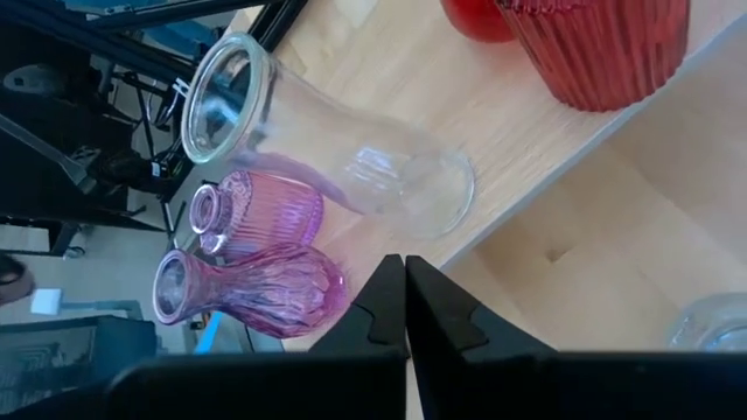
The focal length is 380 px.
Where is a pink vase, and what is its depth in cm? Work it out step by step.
Location: (278, 289)
Edge pixels: (153, 298), (345, 286)
Size in pixels = sqrt((345 - 153)^2 + (298 - 286)^2) = 192 px
Physical size ≈ 11.3 cm
Depth = focal length * physical size / size in pixels = 380 * 11.3 / 192 = 22.4 cm
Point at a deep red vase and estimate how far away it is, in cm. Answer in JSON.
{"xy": [605, 46], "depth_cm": 13.2}
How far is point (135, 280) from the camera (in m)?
2.66
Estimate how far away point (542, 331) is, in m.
0.32
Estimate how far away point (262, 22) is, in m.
0.65
